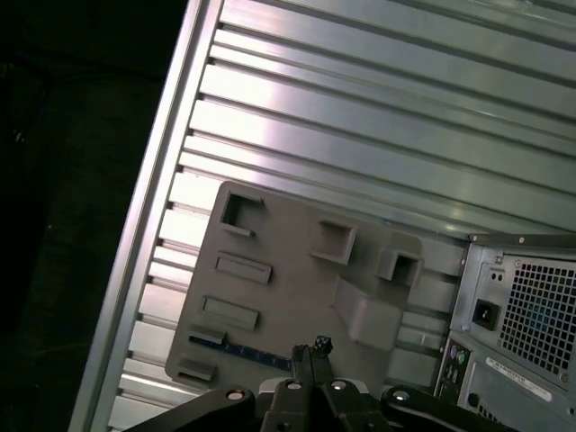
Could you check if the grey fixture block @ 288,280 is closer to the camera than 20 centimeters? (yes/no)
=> no
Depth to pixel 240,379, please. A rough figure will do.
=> 36 centimeters
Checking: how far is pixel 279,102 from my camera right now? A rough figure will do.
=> 38 centimeters
